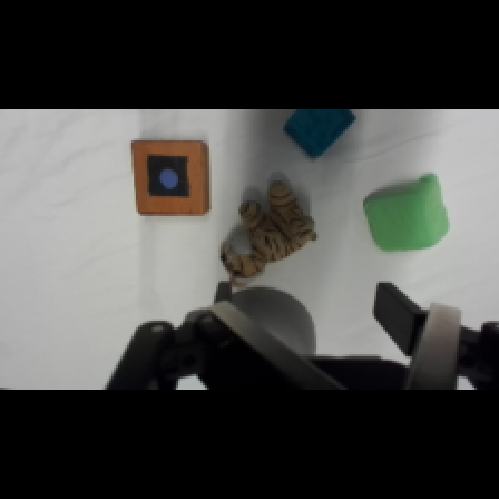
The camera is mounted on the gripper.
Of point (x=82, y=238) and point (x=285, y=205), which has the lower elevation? It's point (x=82, y=238).
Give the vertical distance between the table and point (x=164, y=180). Its height is 34mm.
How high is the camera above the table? The camera is at 384mm.
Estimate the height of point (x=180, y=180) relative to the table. Its height is 34mm.
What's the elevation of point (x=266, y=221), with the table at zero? Its height is 31mm.
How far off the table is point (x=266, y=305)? Its height is 29mm.
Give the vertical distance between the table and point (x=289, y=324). Its height is 43mm.
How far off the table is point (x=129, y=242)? It's 0mm up.
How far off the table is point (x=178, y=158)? It's 33mm up.
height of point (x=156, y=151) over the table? Its height is 33mm.
